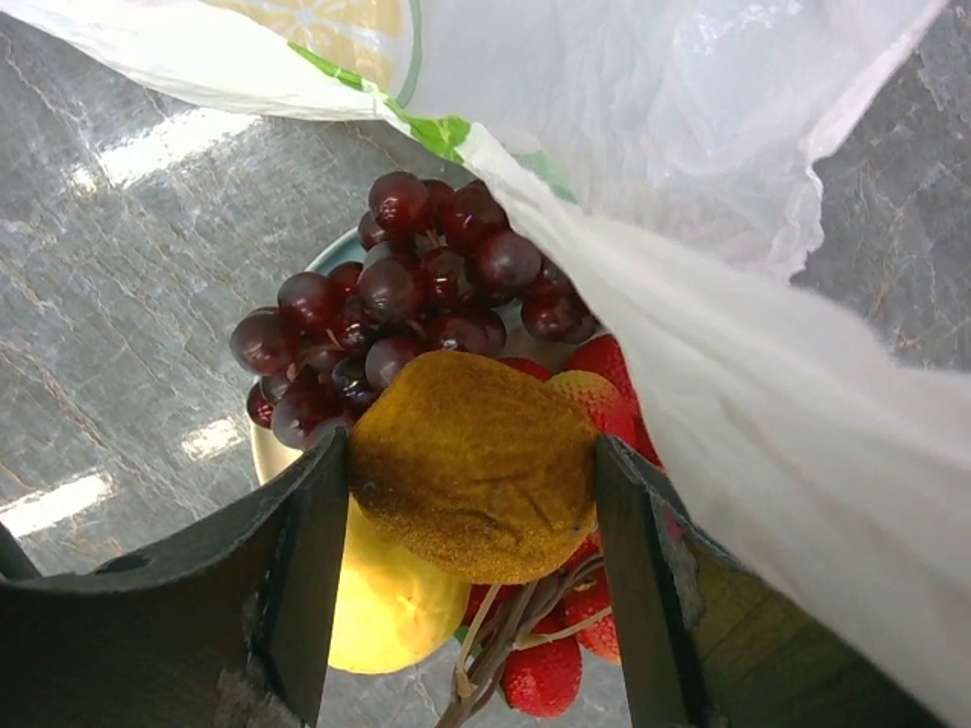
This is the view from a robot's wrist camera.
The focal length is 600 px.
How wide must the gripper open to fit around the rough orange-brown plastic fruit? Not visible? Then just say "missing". 0.058 m
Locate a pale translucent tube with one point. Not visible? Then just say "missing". missing
